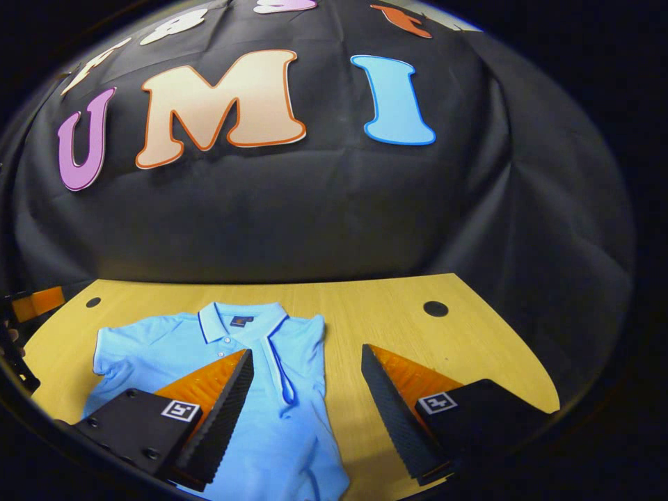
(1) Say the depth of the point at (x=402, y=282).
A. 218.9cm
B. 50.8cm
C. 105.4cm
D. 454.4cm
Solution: B
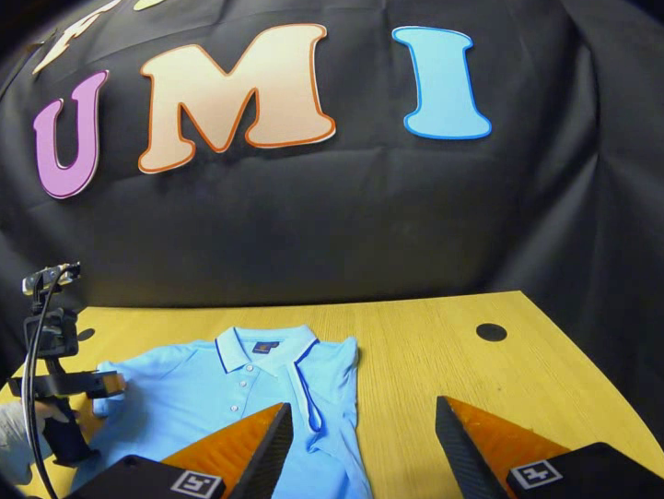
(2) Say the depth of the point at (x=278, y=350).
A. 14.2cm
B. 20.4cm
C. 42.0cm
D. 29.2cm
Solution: C
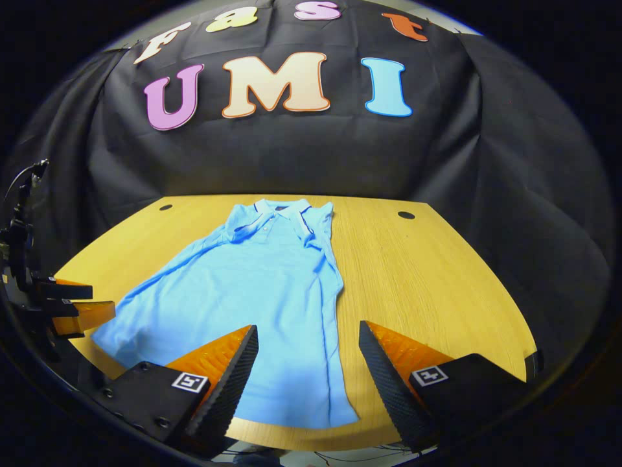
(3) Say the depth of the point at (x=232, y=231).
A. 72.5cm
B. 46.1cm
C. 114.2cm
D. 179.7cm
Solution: B
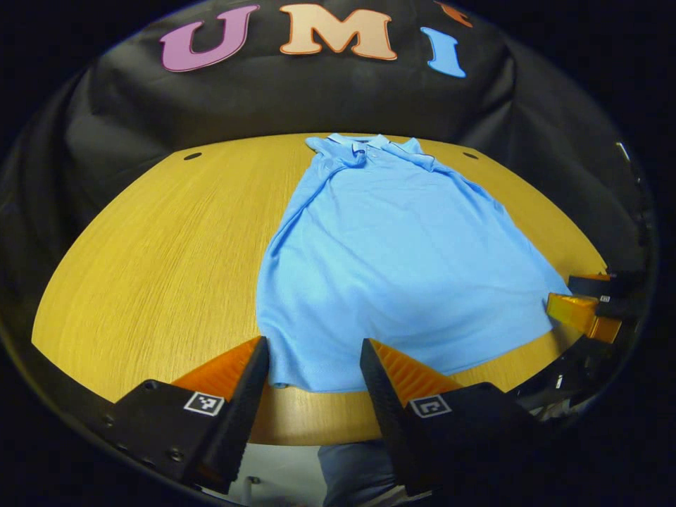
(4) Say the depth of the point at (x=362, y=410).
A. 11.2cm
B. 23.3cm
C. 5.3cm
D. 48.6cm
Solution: A
